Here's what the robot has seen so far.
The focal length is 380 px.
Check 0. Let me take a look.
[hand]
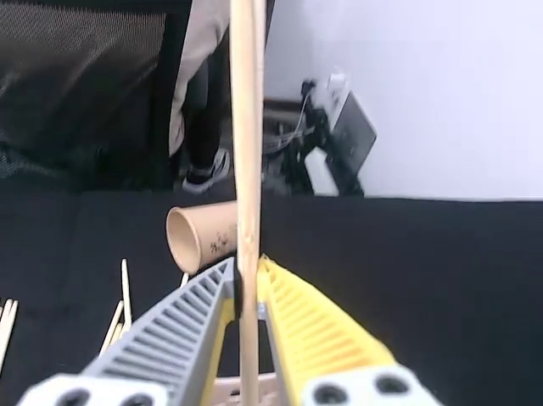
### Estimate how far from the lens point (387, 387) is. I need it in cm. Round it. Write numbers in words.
eight centimetres

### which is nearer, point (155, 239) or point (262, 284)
point (262, 284)

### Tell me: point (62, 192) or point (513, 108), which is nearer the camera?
point (62, 192)

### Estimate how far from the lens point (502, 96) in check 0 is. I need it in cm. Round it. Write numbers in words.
seventy-four centimetres

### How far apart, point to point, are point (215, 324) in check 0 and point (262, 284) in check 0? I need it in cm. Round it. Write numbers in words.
two centimetres

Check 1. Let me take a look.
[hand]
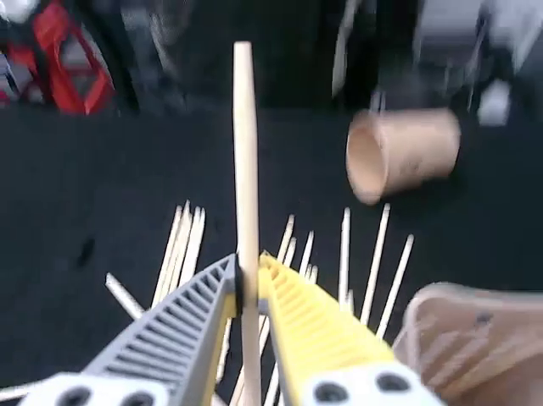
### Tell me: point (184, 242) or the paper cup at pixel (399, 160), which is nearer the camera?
the paper cup at pixel (399, 160)

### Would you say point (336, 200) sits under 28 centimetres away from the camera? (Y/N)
N

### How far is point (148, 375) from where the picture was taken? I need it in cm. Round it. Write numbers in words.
eight centimetres

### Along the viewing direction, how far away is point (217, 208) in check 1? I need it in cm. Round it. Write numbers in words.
forty-four centimetres

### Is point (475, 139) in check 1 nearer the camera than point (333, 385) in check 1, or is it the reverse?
point (333, 385) in check 1

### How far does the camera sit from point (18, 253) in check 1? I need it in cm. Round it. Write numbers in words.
forty-five centimetres

